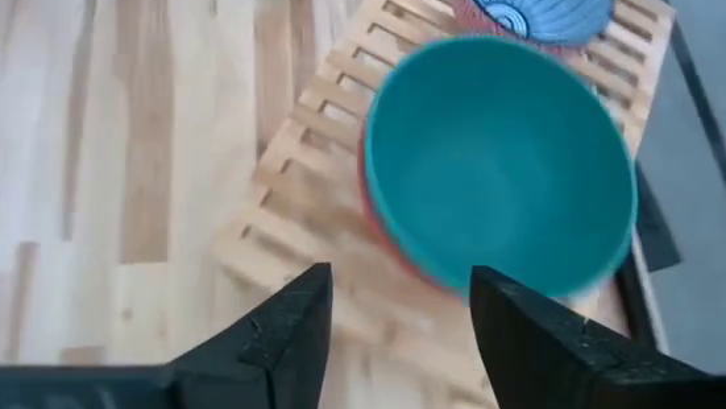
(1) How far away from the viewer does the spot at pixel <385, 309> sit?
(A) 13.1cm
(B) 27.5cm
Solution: (B) 27.5cm
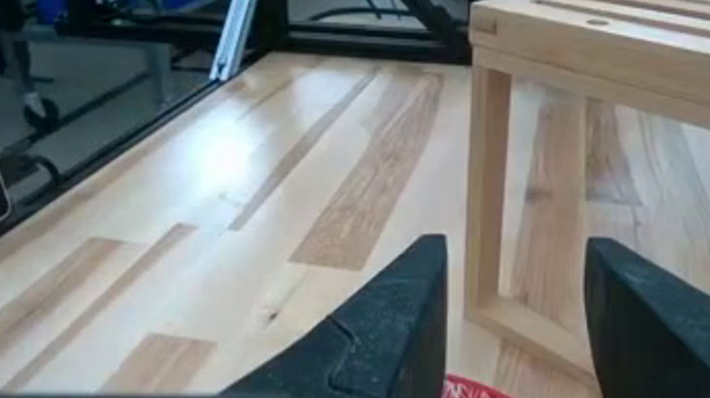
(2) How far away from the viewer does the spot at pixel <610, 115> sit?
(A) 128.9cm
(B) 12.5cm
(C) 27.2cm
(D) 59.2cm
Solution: (D) 59.2cm
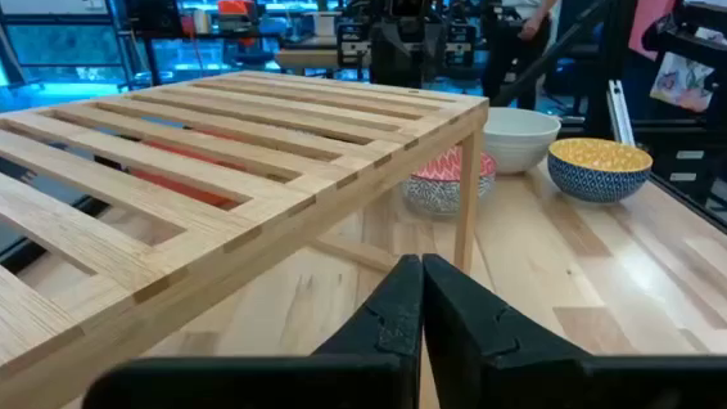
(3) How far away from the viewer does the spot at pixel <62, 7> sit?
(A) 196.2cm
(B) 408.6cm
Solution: (B) 408.6cm
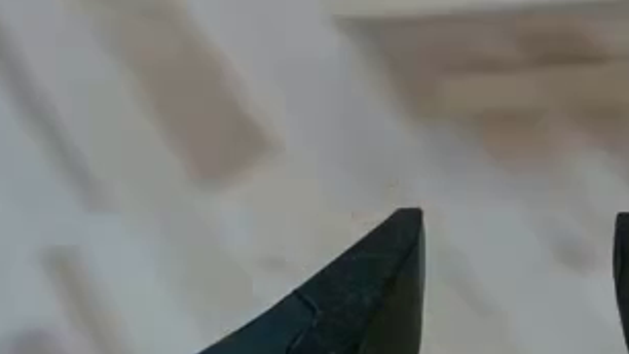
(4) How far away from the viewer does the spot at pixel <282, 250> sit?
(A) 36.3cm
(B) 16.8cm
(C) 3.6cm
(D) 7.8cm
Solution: (A) 36.3cm
